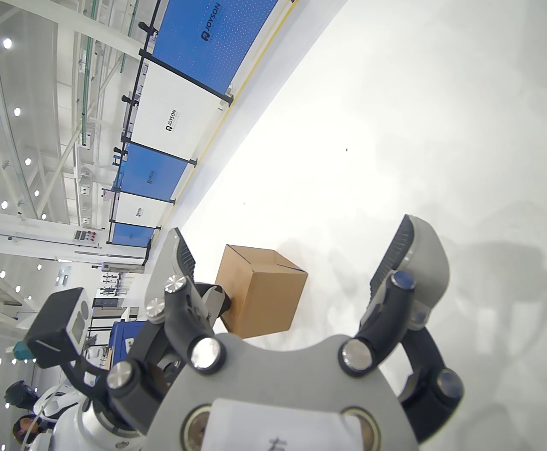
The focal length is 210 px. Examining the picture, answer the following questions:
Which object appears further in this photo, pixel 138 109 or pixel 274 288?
pixel 138 109

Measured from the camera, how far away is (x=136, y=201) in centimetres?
441.1

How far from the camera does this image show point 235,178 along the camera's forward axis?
509mm

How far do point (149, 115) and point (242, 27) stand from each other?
6.061ft

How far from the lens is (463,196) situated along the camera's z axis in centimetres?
15.7

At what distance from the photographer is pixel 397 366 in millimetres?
163

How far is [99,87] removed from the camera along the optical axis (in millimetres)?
3465

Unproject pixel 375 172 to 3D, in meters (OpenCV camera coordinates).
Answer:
(0.105, -0.045, 0.221)

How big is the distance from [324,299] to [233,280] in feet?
0.351

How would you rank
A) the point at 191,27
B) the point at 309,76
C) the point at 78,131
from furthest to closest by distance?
the point at 78,131, the point at 191,27, the point at 309,76

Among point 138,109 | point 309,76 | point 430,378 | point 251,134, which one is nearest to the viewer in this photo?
point 430,378

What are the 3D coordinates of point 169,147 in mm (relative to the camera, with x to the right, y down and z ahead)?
(-1961, -1207, 3675)

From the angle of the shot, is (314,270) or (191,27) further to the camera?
(191,27)

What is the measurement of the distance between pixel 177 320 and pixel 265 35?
3275mm

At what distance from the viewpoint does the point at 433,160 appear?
180 mm

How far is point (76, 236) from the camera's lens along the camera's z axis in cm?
407.8

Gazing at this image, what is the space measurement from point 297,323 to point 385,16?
1.350 feet

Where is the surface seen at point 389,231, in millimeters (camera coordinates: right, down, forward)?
(106, 16, 196)

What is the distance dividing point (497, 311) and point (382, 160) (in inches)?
6.15

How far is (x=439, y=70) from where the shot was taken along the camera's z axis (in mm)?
191

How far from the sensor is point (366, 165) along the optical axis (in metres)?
0.232

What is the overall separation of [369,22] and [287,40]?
2414 mm

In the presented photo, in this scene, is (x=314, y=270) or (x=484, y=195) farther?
(x=314, y=270)
